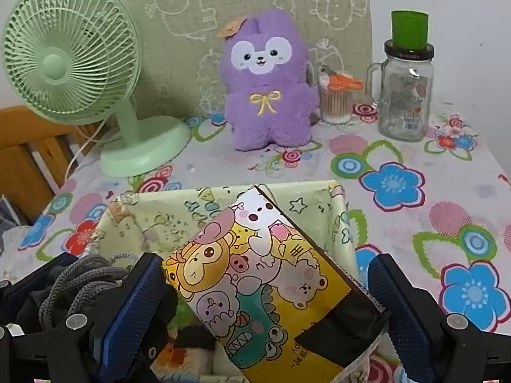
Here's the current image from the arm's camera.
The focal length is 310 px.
Of the yellow cartoon tissue pack near 287,316 and the purple plush toy near 270,104, the smaller one in real life is the yellow cartoon tissue pack.
Horizontal move in the image needed to bring the purple plush toy near 270,104 to the pale yellow cartoon-print fabric box near 158,222: left.
Horizontal move in the image needed to bring the yellow cartoon tissue pack near 287,316 to the pale yellow cartoon-print fabric box near 158,222: left.
Pushing the pale yellow cartoon-print fabric box near 158,222 to the yellow cartoon tissue pack near 287,316 moves it, in depth from the camera, closer
In distance from the camera, the pale yellow cartoon-print fabric box near 158,222 compared with the purple plush toy near 270,104 is closer.
The vertical direction in the picture that takes the pale yellow cartoon-print fabric box near 158,222 to the purple plush toy near 270,104 is up.
